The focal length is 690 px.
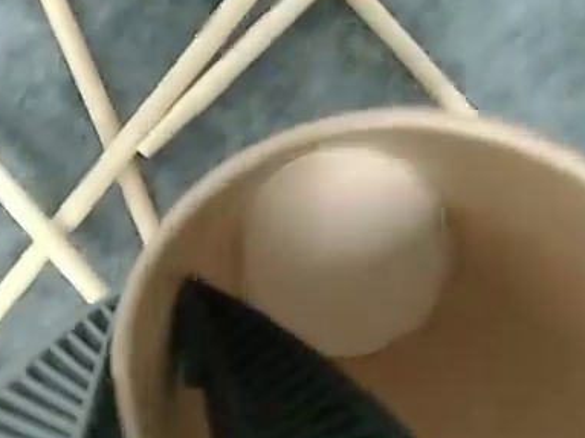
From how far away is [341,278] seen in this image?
0.169 meters

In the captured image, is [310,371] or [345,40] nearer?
[310,371]

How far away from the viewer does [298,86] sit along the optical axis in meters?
0.166

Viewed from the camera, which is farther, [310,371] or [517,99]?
[517,99]

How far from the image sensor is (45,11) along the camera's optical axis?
155 millimetres

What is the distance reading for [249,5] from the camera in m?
0.157

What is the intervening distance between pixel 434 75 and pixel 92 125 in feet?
0.273

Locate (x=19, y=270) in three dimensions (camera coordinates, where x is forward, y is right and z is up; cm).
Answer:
(16.1, -6.6, -1.3)

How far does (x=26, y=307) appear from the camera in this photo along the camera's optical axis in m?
0.167

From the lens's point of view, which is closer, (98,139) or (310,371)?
(310,371)

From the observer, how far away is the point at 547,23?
0.171 m

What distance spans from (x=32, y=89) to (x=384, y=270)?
9.5 cm

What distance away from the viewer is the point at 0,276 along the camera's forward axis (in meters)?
0.165

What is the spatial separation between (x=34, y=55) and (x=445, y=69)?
0.098 m

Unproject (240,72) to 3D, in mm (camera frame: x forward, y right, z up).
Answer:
(163, -12, 35)

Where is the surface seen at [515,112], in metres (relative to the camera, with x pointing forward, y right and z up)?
(0.175, 0.054, 0.026)

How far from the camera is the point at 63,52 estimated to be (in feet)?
0.515

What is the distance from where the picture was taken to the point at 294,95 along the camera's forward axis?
6.55 inches

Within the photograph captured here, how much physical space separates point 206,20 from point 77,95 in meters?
0.036

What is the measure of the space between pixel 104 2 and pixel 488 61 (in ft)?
0.305
